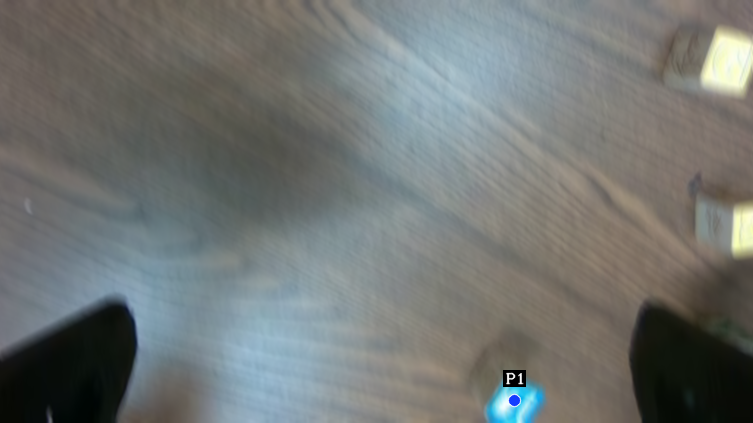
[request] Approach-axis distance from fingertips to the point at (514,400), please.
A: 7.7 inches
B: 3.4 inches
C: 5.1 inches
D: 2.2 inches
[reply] C: 5.1 inches
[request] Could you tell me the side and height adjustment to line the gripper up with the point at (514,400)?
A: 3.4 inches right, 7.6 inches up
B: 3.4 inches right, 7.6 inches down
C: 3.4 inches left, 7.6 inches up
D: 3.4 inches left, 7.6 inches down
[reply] B: 3.4 inches right, 7.6 inches down
